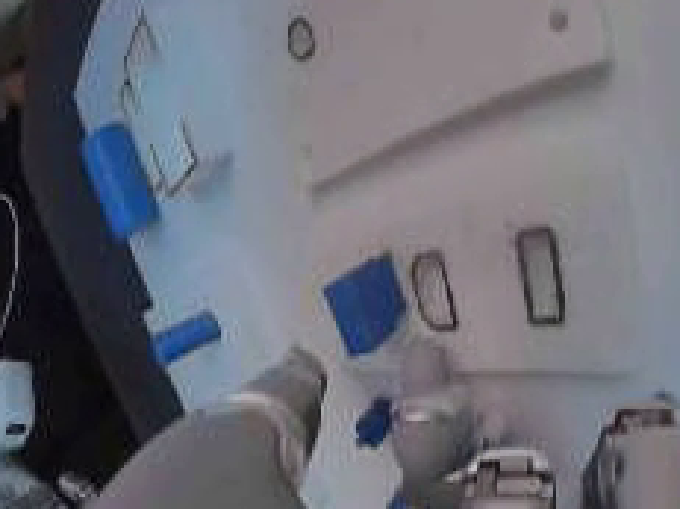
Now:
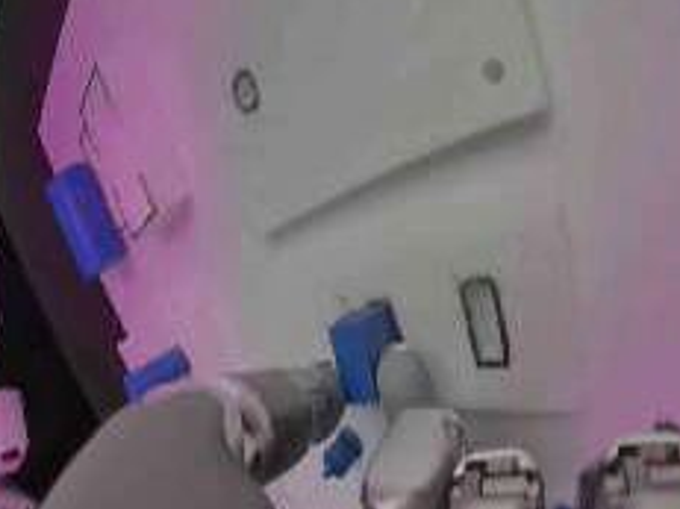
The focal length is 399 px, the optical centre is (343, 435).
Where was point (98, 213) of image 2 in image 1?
[133, 171]
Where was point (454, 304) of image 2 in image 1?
[509, 257]
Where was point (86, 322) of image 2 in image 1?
[110, 289]
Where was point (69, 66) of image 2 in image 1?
[111, 24]
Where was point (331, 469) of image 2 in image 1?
[364, 438]
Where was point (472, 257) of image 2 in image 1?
[530, 209]
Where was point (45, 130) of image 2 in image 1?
[82, 91]
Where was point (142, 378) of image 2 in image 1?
[164, 342]
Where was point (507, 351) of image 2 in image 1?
[563, 307]
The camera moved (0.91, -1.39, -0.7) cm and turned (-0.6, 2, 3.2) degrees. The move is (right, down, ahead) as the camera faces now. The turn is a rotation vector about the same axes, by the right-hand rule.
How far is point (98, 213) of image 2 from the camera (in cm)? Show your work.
Match in image 1: (133, 171)
Lens distortion: too large to triangulate
Estimated depth ≈ 21.1 cm
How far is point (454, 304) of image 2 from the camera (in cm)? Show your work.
Match in image 1: (509, 257)
Lens distortion: too large to triangulate
Estimated depth ≈ 11.6 cm
